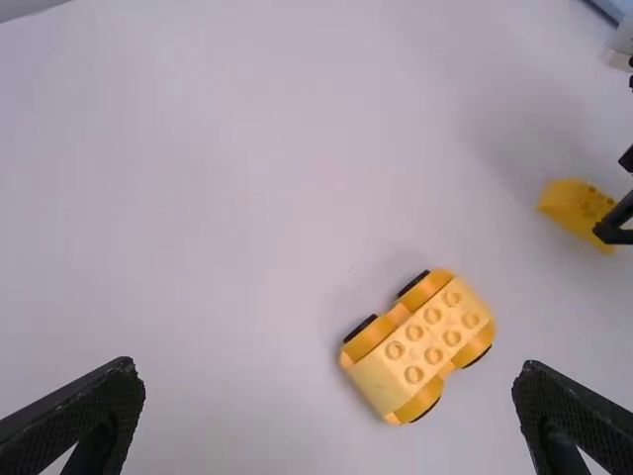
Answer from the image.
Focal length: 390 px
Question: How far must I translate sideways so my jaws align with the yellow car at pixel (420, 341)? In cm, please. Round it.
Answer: right by 5 centimetres

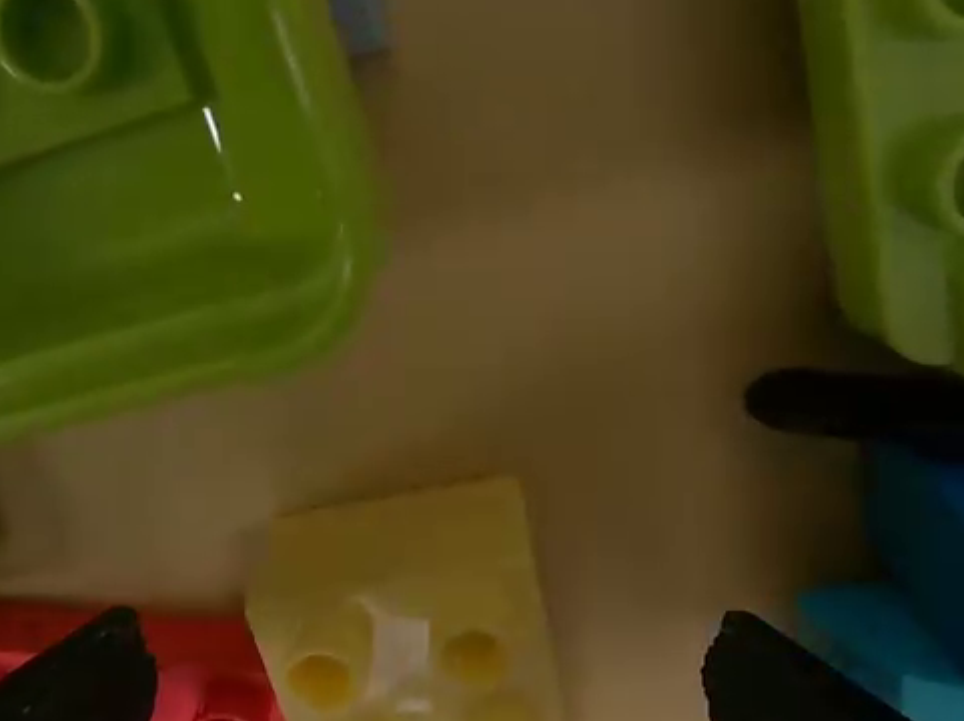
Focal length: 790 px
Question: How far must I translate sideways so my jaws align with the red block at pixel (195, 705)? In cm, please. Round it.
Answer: left by 3 centimetres

